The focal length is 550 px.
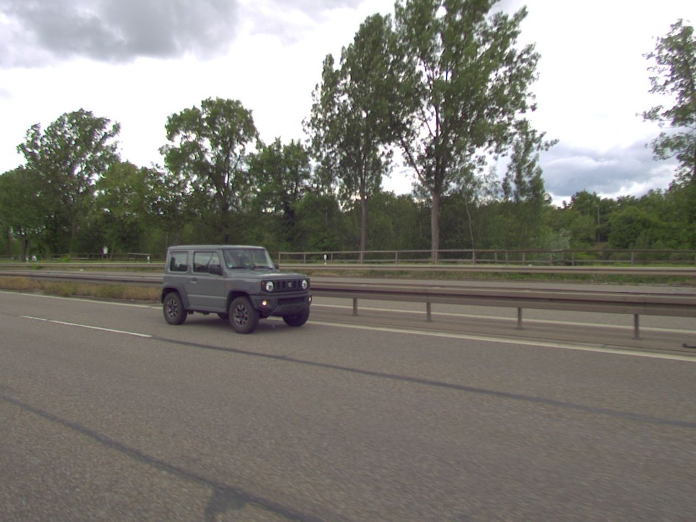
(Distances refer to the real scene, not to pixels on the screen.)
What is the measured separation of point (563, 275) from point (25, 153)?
62.5m

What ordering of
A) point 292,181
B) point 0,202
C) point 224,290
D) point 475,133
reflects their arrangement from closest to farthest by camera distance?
point 224,290 → point 475,133 → point 292,181 → point 0,202

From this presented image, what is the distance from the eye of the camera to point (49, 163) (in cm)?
6359

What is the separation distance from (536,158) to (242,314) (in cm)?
3191

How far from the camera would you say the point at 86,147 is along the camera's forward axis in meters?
65.4

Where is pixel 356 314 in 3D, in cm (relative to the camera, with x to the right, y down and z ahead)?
(18, 119, 1263)

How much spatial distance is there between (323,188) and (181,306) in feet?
104

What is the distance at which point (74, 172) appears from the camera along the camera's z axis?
214 feet

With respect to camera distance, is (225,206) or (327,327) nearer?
(327,327)

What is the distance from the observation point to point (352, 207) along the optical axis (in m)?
47.3

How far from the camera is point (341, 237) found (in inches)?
2008

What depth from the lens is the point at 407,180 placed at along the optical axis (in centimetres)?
4356

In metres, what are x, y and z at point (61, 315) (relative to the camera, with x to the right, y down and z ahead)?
(-6.78, 1.26, 12.86)

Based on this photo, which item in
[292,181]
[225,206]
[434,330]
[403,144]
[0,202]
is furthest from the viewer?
[0,202]

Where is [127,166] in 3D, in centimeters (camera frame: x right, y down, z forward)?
(-2565, -1074, 6315)

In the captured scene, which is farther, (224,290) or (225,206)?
(225,206)

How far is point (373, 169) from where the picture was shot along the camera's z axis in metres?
43.4

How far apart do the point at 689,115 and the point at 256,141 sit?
35.8 meters

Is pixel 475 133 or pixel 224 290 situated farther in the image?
pixel 475 133

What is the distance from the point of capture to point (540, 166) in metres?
39.5

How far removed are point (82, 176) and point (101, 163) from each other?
9.18ft

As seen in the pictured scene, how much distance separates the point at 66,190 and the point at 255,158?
34.6 m

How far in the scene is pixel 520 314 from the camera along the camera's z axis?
12191 millimetres
